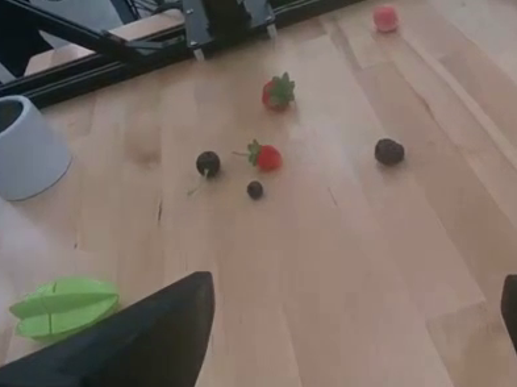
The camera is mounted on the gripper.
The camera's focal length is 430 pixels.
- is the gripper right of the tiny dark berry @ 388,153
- no
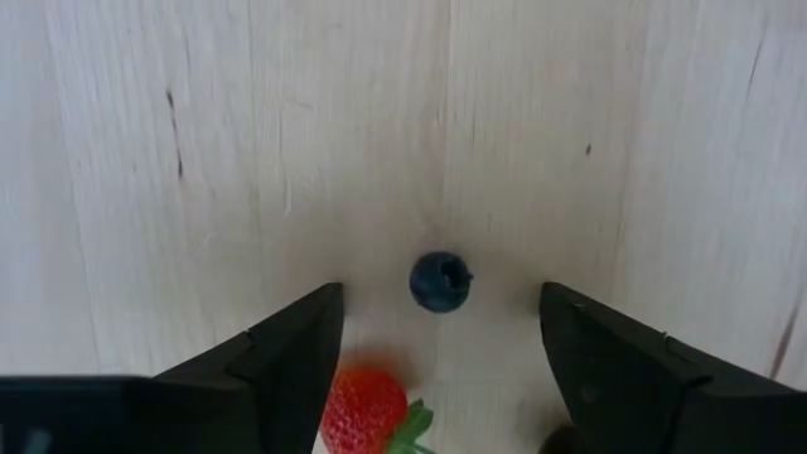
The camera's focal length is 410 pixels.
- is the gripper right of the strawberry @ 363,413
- yes
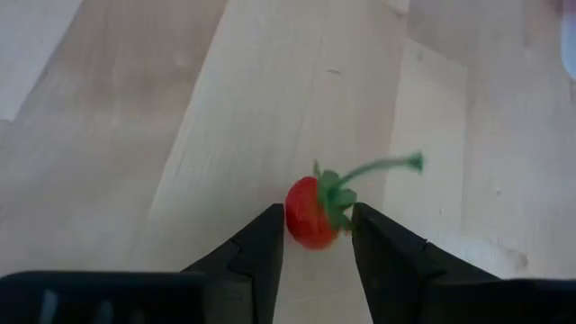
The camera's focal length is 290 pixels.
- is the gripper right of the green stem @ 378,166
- no
